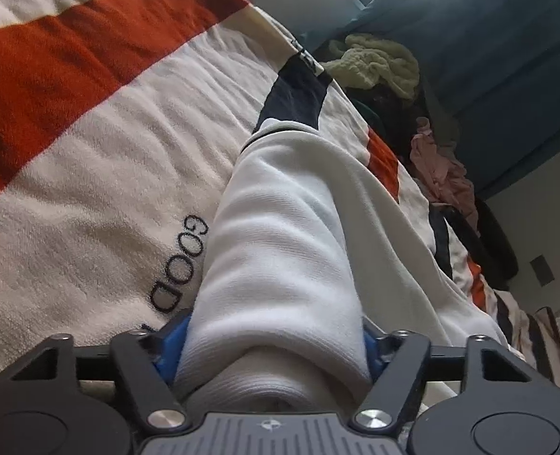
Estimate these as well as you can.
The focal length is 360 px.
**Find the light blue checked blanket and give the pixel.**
I don't see any light blue checked blanket in this image.

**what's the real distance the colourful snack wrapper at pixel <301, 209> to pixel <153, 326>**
I can't see the colourful snack wrapper here.

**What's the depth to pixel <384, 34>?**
148.5 cm

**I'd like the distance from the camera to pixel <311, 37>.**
147.9 cm

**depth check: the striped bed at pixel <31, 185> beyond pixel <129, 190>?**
no

